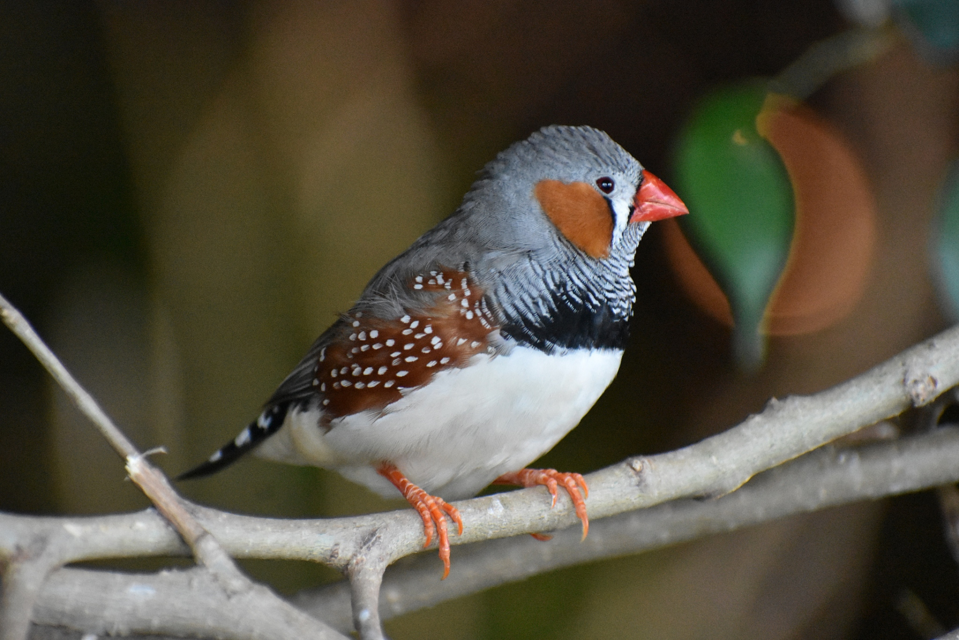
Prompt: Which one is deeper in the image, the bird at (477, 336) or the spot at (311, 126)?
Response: Farther: the spot at (311, 126)

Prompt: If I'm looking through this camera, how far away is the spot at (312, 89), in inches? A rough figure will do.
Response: Roughly 13 in.

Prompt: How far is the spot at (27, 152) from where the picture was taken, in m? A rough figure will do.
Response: The camera is 0.30 m from the spot at (27, 152).

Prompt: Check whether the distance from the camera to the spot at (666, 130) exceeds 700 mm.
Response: No.

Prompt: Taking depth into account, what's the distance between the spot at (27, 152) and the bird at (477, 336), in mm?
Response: 142 mm

